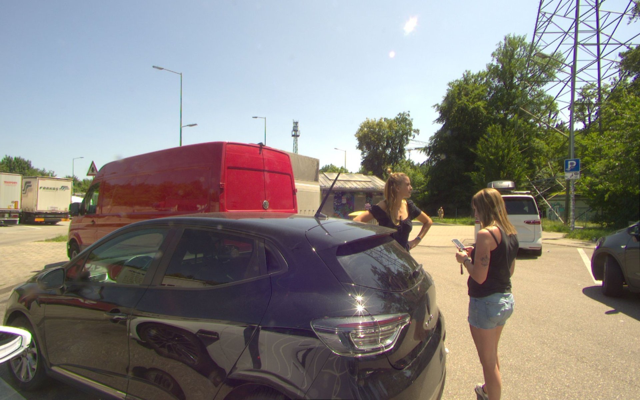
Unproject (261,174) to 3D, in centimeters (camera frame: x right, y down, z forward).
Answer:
(-99, -52, 552)

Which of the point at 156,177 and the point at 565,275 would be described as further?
the point at 565,275

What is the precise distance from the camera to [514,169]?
3283cm

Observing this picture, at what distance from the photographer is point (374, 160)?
65804 mm

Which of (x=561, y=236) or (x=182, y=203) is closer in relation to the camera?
(x=182, y=203)

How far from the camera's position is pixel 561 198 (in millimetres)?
36421

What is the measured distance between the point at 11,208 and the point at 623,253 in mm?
34640

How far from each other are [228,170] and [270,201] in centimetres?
94

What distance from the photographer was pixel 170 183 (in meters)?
5.62

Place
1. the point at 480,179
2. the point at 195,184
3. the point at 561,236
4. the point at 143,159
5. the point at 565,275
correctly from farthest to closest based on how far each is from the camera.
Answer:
1. the point at 480,179
2. the point at 561,236
3. the point at 565,275
4. the point at 143,159
5. the point at 195,184

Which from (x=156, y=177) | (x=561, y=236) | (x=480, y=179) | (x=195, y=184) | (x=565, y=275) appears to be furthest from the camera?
(x=480, y=179)

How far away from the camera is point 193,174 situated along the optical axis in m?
5.29

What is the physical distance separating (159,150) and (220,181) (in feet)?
6.45

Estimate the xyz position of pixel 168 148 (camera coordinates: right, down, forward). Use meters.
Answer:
(-2.74, -1.00, 5.91)

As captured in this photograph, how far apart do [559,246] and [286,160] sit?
39.9ft

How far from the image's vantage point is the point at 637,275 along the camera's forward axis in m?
4.82

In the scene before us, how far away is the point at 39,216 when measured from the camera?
90.0 feet

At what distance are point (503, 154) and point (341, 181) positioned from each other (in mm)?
15998

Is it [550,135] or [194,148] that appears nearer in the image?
[194,148]

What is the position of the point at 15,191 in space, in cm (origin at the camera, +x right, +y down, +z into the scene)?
(-2348, -107, 2520)

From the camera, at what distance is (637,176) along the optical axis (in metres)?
13.3

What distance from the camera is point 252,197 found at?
5.32 metres

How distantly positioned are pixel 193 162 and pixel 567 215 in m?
35.6
